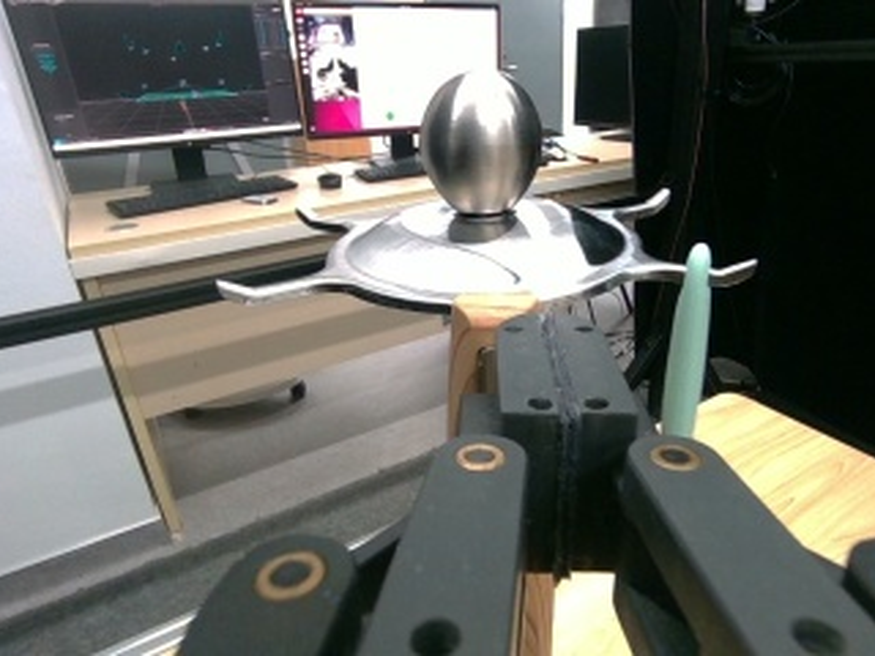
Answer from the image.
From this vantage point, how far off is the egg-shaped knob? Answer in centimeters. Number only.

14.8

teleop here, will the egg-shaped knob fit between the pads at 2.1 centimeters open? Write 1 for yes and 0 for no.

0

